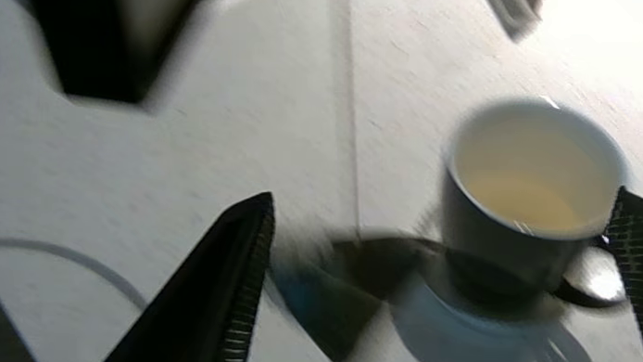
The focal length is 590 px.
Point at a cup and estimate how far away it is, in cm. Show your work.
Pixel: (532, 160)
Edges: (477, 301), (561, 108)
Span in pixels = √((561 − 477)² + (301 − 108)²) = 210 px
Real span ≈ 10.9 cm
Distance from the camera = focal length × real span / span in pixels = 590 × 10.9 / 210 = 30.6 cm
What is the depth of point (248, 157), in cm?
41.0
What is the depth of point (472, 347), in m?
0.328
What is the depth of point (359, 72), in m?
0.475
